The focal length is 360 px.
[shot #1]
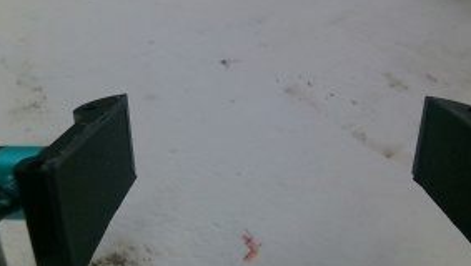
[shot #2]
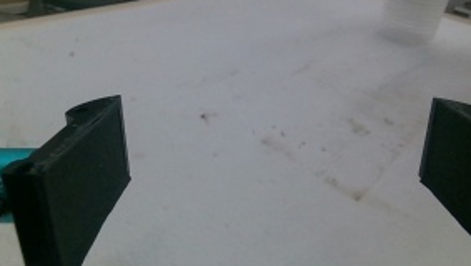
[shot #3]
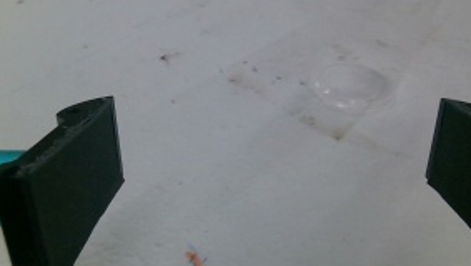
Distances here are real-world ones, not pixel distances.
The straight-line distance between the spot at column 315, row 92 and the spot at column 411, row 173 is 6.9 cm.
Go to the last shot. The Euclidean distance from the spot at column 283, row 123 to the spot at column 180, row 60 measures 8.4 cm.
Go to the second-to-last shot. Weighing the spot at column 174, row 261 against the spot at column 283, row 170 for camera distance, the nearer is the spot at column 174, row 261.
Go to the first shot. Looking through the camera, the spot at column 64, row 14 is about 28.5 cm away.
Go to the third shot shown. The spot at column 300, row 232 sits 14.6 cm from the camera.
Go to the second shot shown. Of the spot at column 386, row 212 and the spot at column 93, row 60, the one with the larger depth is the spot at column 93, row 60.
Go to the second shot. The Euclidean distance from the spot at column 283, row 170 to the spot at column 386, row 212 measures 6.4 cm.
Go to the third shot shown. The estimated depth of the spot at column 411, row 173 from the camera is 16.5 cm.
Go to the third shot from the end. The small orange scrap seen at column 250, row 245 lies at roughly 14.5 cm from the camera.
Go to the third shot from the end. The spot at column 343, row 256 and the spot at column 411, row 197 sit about 5.1 cm from each other.
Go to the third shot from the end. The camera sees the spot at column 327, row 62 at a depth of 25.6 cm.
